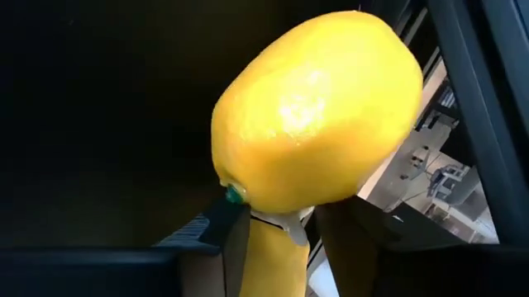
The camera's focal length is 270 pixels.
**Question:** What's the left-right and up-down distance between where the gripper is pointing and the lemon, in centimeters? Leave out the unit. Use signs: + is left and up.
**Answer:** (-0.2, +4.1)

